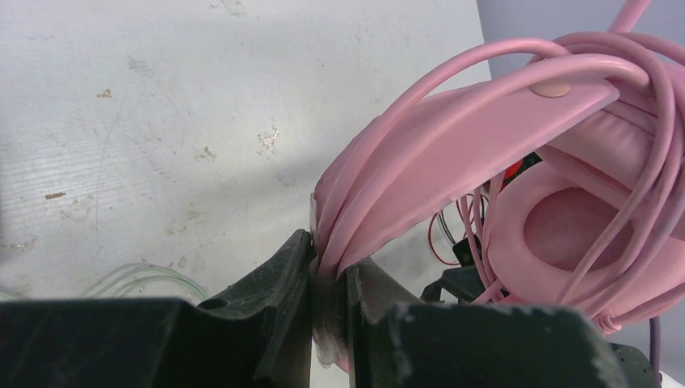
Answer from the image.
**Guess how far point (646, 136) is from the lens. Measure in inches. Format: JSON**
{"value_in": 4.6}

**how far past point (638, 164) is point (304, 201), depth-wise
Measure in inches. Format: JSON**
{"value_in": 11.6}

**Answer this for the image: point (95, 126) closer to the camera than point (429, 173)? Format: JSON**
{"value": false}

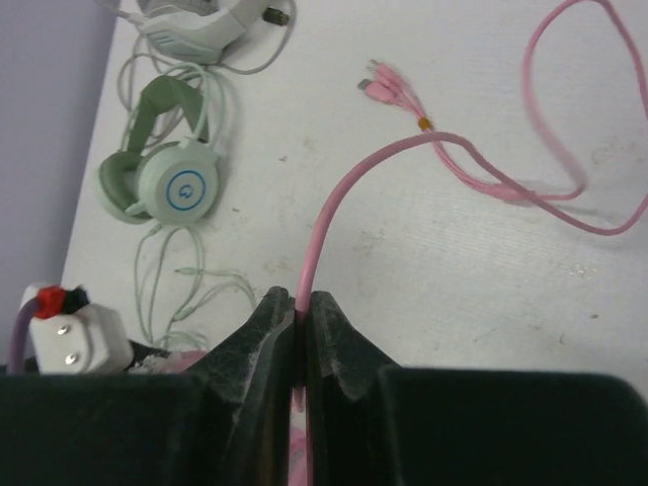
**Guess how far point (230, 375) is from the lens. Measure in inches. Format: JSON**
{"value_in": 2.9}

**how far past point (252, 295) is point (70, 67), depth-wise
Measure in inches. Format: JSON**
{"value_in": 8.5}

**Answer this for the image: point (205, 169) closer to the camera than point (617, 323)? Format: JSON**
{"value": false}

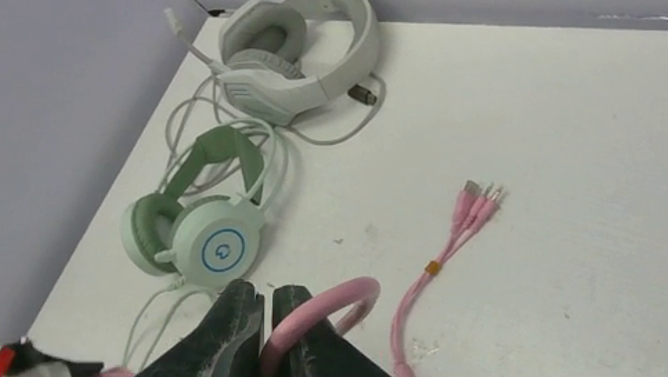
**Guess how far point (549, 17) is from the lens. Measure in inches. Format: JSON**
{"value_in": 24.8}

**how far past point (228, 339) is point (566, 94), depth-wise
Measure in inches. Format: JSON**
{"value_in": 19.1}

**Answer this for the image: point (663, 165) closer to the camera than point (228, 220)? Format: JSON**
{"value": true}

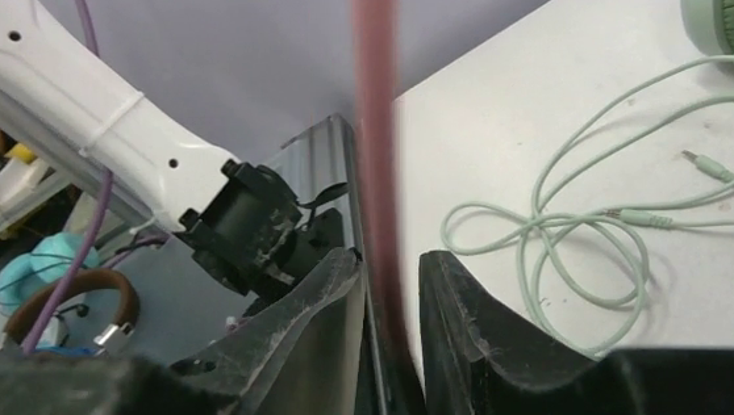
**Guess how far point (579, 259) is from the lens. Measure in inches. Format: JSON**
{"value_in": 15.3}

**how far past point (586, 269) is point (201, 313), depth-wise
Measure in inches. Format: JSON**
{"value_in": 9.4}

**Answer this for the image: point (641, 210) closer to the camera than point (551, 183)? Format: JSON**
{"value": true}

